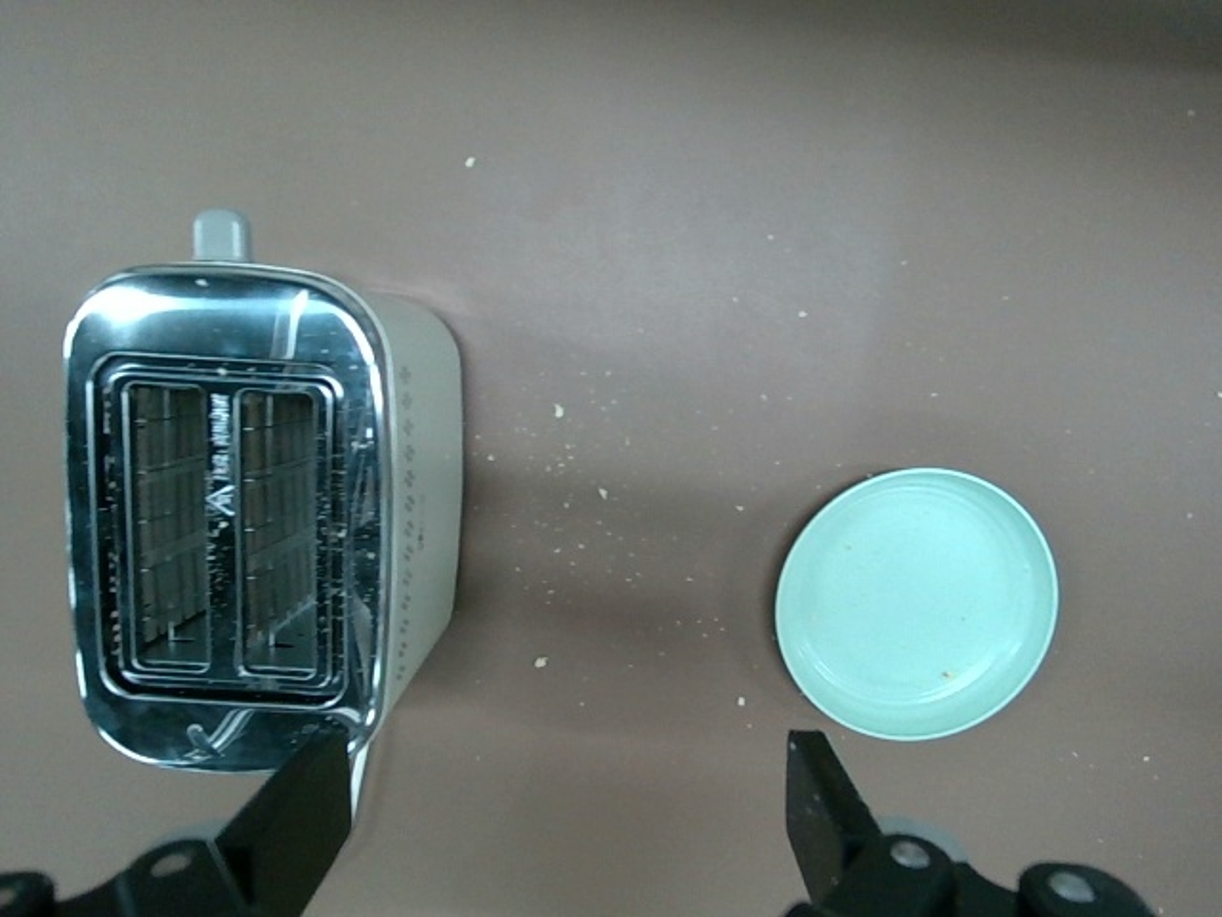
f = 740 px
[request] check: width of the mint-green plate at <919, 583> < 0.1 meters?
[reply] no
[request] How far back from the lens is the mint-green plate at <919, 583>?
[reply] about 530 millimeters
